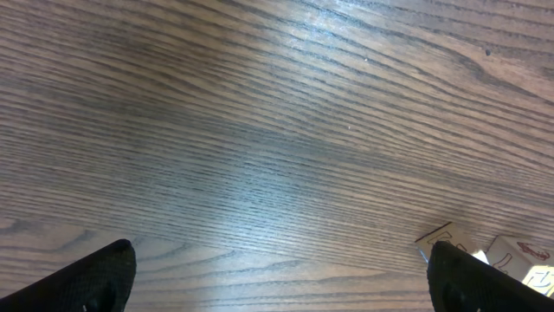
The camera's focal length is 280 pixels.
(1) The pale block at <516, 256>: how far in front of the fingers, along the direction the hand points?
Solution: Around 3.0 inches
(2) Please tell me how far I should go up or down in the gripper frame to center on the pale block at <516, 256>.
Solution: Down: 3.0 inches
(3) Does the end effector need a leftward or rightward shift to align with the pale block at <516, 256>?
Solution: Right
